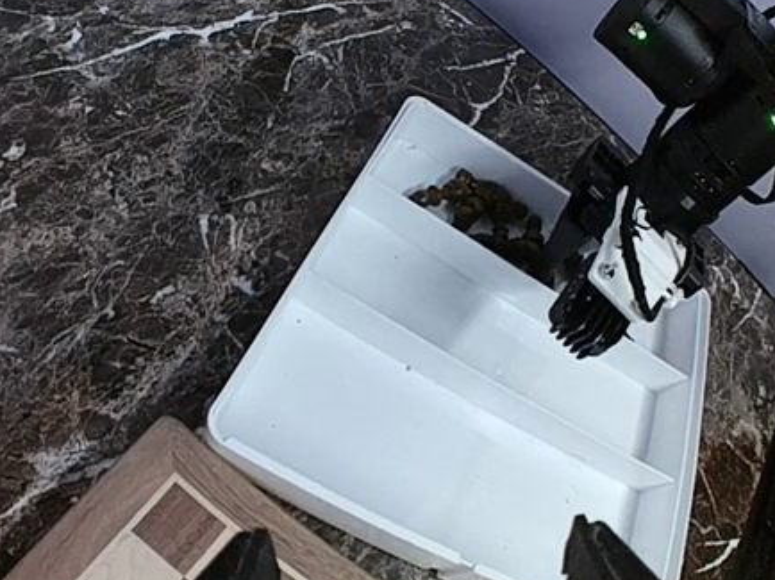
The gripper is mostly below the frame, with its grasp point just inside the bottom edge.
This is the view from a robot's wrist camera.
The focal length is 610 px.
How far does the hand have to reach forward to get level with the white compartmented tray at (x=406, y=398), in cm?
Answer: Approx. 20.5cm.
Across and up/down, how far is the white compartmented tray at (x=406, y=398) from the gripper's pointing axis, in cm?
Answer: 0.4cm left, then 13.3cm down.
